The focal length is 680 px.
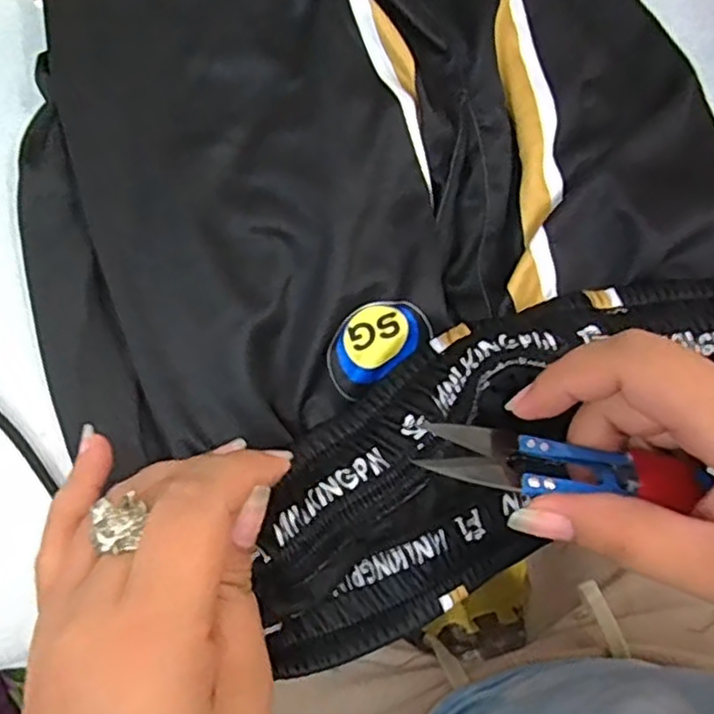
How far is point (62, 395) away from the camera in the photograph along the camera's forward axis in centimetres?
28.7

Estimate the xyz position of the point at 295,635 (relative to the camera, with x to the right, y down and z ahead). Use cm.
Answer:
(-2.4, 10.8, 26.7)

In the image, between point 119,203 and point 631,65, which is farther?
point 631,65

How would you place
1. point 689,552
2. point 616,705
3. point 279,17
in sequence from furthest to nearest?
1. point 279,17
2. point 616,705
3. point 689,552

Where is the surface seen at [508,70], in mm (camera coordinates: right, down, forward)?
(69, -131, 309)

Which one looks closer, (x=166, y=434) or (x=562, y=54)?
(x=166, y=434)

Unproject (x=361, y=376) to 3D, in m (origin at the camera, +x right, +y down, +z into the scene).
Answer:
(0.002, 0.008, 0.282)

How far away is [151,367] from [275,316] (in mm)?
54

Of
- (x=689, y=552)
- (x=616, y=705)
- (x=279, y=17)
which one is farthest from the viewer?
(x=279, y=17)

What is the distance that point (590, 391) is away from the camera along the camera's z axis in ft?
0.68

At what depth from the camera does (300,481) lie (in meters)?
0.27

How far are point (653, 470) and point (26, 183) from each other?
0.929 feet

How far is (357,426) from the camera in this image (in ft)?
0.90

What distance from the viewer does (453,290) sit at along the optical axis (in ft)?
0.96

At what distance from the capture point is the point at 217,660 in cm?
19.7

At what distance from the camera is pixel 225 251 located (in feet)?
0.93

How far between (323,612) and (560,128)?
23.1 centimetres

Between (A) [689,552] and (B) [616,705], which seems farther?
(B) [616,705]

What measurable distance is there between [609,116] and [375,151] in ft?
0.38

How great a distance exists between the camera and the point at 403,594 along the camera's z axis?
27.6 centimetres

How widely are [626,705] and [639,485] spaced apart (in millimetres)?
112

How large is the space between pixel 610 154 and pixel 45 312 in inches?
10.15

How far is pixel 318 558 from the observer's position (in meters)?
0.26
